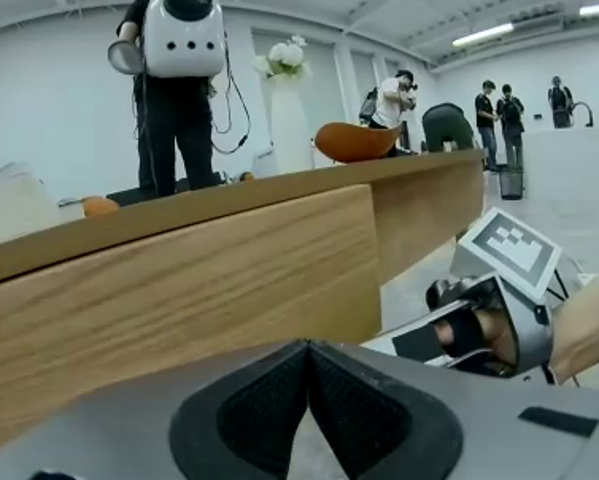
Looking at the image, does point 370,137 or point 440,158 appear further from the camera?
point 370,137

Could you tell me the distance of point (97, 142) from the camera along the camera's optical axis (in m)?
1.77

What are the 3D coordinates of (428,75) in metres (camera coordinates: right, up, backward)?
(2.880, 3.652, -4.287)

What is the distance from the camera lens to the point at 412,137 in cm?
431.7

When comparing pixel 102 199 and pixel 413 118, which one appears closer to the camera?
pixel 102 199

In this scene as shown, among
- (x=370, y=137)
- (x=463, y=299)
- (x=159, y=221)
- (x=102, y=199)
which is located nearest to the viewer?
(x=159, y=221)

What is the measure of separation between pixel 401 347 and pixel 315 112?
11.651ft

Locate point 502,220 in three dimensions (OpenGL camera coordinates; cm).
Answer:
(15.7, 1.4, -15.2)

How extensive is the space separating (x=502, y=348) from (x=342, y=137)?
1.585 ft

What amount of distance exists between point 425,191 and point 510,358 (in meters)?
0.22

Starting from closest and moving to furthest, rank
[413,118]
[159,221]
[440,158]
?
[159,221], [440,158], [413,118]

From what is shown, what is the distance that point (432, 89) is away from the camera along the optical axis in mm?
4413

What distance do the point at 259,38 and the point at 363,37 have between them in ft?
6.57

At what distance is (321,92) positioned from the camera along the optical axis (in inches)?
123.93

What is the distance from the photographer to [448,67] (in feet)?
12.77

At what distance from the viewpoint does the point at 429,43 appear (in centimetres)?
337.7

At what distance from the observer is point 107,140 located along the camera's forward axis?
181.5 centimetres

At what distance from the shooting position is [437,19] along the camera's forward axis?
2.80 m

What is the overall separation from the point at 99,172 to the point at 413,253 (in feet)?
8.61

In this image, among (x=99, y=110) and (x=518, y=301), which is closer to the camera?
(x=518, y=301)

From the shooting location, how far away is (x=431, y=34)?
3154mm

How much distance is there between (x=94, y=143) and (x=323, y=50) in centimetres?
332.3

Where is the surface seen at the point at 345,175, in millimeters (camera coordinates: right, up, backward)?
(33, 46, -167)
